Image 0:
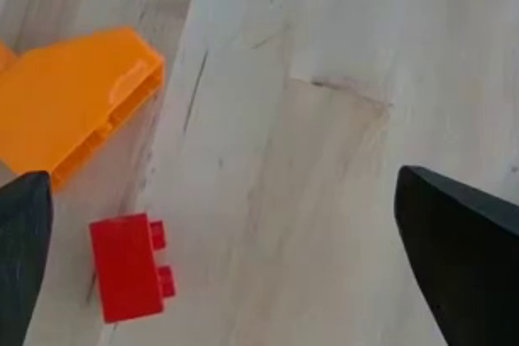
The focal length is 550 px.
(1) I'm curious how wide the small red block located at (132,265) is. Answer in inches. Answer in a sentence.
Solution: The small red block located at (132,265) is roughly 0.8 inches across.
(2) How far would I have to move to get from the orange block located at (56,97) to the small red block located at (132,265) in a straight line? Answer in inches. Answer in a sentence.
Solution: The straight-line distance between the orange block located at (56,97) and the small red block located at (132,265) is 2.4 inches.
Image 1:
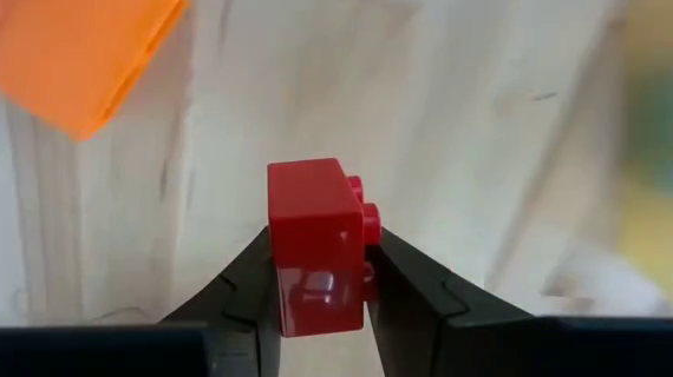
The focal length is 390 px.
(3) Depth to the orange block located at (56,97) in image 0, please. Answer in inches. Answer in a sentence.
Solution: The orange block located at (56,97) in image 0 has a depth from the camera of 7.4 inches.
